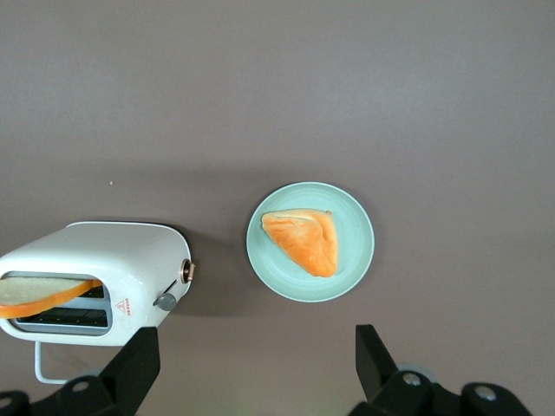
The plate has a depth from the camera of 56.0 cm.
From the image, the width of the plate is estimated at 20.4 cm.
